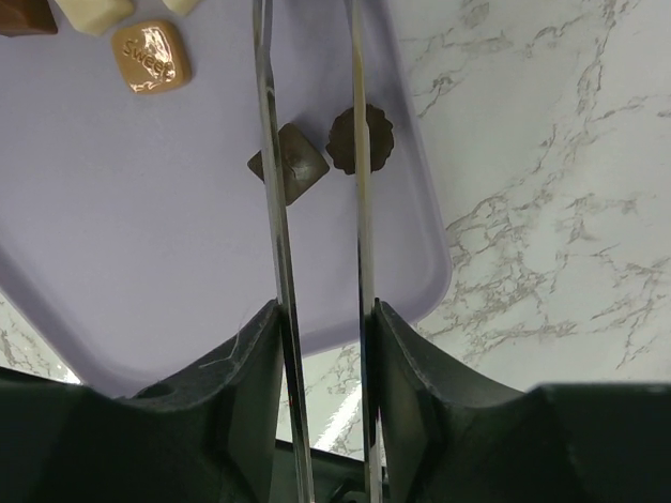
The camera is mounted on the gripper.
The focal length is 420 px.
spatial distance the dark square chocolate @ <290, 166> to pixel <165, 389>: 0.120 m
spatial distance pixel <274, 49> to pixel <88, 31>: 0.071 m
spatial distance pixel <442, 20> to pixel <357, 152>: 0.067 m
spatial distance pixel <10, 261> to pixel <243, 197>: 0.127 m
